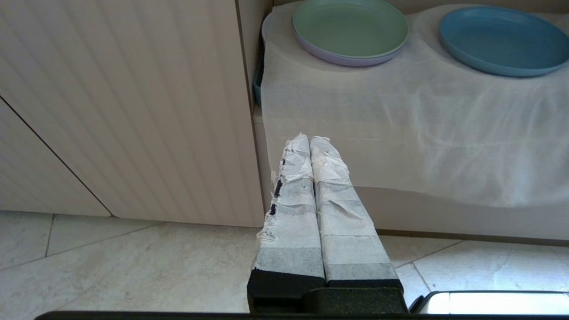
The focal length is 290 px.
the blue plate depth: 49.9 centimetres.
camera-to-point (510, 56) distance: 46.9 centimetres.
